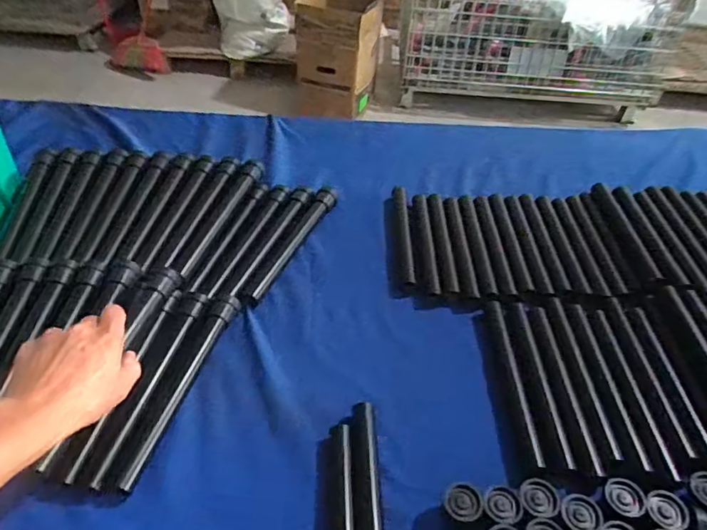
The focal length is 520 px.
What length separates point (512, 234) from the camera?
758 millimetres

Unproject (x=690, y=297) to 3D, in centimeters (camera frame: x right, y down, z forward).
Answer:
(41.1, 4.0, 63.3)

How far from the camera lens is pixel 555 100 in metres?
2.168

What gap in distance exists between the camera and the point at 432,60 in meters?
2.168

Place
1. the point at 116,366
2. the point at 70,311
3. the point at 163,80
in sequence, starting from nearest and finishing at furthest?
the point at 116,366 < the point at 70,311 < the point at 163,80

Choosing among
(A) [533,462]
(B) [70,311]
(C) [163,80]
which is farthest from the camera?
(C) [163,80]

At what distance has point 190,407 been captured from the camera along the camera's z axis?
55.1cm

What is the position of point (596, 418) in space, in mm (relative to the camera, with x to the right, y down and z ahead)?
(255, 162, 545)

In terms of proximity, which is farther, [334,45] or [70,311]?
[334,45]

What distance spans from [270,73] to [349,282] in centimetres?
224.5

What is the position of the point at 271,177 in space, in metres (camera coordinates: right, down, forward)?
(-0.134, -0.143, 0.840)

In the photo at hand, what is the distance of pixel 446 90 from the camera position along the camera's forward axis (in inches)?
88.03

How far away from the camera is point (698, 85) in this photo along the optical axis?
6.970ft

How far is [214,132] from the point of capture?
0.963m

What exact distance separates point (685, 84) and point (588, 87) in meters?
0.414

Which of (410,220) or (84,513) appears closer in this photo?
(84,513)

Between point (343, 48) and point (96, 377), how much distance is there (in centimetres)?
183.3

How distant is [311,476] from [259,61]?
7.990ft

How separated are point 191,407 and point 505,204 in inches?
21.09

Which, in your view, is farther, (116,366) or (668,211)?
(668,211)

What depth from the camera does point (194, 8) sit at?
8.360 ft

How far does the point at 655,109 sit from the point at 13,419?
2.430 metres

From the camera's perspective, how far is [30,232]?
0.688 meters
